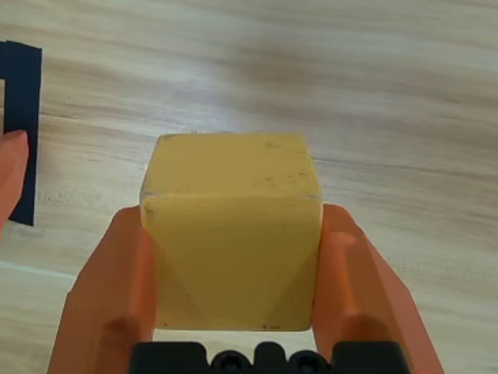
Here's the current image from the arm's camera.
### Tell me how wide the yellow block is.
4.0 centimetres

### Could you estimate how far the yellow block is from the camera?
12.2 centimetres

